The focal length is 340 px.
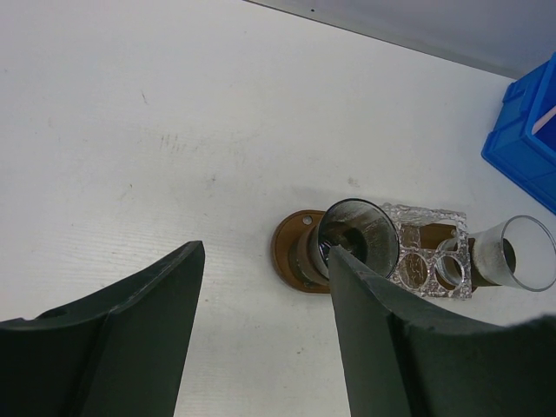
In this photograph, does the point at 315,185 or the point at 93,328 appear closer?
the point at 93,328

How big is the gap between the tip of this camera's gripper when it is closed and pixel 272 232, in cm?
28.0

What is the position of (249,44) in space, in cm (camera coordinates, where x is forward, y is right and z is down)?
(48.4, -3.8, -23.9)

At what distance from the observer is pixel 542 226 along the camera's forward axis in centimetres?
37.5

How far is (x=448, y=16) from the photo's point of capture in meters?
0.55

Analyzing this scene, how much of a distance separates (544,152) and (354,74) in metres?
0.30

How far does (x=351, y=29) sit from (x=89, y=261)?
0.54m

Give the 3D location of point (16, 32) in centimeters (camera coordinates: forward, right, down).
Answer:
(39.4, -30.3, -21.0)

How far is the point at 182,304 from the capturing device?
120 millimetres

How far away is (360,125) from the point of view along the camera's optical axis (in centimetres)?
50.7

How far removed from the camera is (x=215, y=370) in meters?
0.37

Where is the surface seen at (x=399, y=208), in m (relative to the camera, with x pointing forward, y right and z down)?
(0.360, 0.130, -0.004)

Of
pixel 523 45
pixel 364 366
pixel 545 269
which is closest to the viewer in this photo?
pixel 364 366

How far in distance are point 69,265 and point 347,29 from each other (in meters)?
0.55

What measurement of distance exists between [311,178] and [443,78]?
0.33m

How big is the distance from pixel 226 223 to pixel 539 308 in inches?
19.78

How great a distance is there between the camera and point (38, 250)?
351 millimetres

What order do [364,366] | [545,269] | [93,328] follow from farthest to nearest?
[545,269] → [364,366] → [93,328]

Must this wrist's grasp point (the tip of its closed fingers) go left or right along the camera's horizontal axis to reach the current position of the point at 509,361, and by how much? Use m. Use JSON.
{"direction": "right", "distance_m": 0.031}

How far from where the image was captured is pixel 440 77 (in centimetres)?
58.1

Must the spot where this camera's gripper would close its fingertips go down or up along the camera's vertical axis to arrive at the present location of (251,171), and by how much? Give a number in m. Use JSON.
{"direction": "up", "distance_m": 0.069}

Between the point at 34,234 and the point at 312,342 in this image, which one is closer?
the point at 34,234

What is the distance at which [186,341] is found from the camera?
4.98 inches

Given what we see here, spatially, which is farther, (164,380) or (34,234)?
(34,234)

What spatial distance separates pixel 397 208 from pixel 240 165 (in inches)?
7.80

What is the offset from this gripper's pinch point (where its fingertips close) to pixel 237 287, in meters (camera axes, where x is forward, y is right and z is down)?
(0.251, -0.040, 0.070)

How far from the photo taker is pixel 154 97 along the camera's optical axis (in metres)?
0.42
